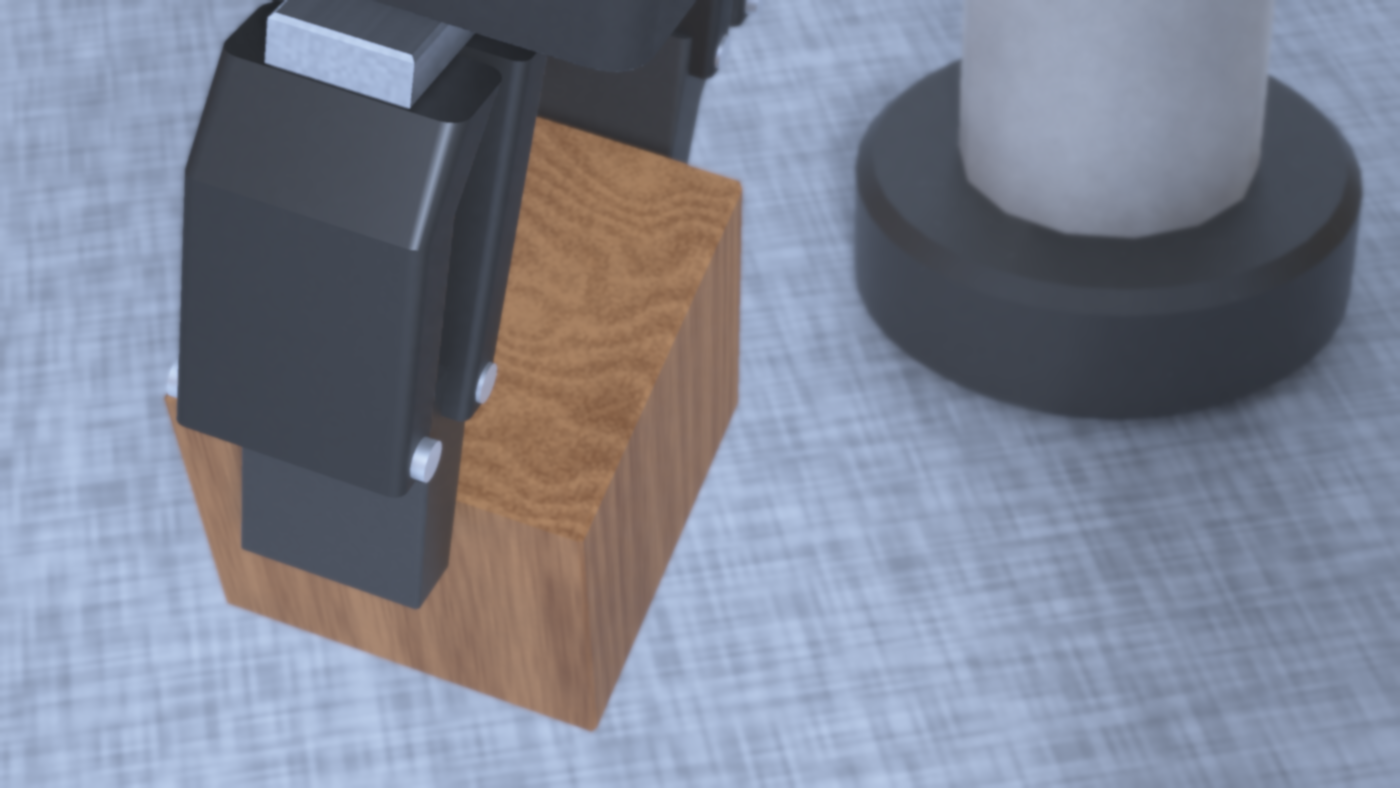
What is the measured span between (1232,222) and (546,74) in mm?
304

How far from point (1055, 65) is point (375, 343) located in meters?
0.36

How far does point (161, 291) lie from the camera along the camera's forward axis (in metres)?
0.71

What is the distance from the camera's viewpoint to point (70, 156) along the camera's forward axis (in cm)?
75.8

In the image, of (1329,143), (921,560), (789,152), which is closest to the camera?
(921,560)

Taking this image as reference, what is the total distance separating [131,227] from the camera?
731 millimetres

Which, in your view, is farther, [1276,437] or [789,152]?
[789,152]

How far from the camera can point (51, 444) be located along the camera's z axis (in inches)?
26.10

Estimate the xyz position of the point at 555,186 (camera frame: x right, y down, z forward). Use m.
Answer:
(-0.017, -0.025, 0.360)

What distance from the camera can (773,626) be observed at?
60.9cm

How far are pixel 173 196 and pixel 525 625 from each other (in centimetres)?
40.4

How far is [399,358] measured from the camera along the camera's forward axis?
297 millimetres

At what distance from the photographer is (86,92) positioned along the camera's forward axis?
783mm

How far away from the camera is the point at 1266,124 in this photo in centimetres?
69.0

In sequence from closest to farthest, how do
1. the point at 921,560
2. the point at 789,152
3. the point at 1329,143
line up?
the point at 921,560
the point at 1329,143
the point at 789,152

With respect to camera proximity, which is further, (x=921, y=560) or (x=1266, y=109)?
(x=1266, y=109)

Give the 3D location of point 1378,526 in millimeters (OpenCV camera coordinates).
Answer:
(142, 28, 629)

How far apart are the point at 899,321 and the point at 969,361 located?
0.84 inches

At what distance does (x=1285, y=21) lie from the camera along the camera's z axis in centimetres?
79.6

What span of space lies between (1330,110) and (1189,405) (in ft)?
0.46

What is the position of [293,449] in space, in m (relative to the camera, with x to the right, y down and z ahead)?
(-0.042, 0.006, 0.309)

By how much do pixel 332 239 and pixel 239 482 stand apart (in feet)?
0.24
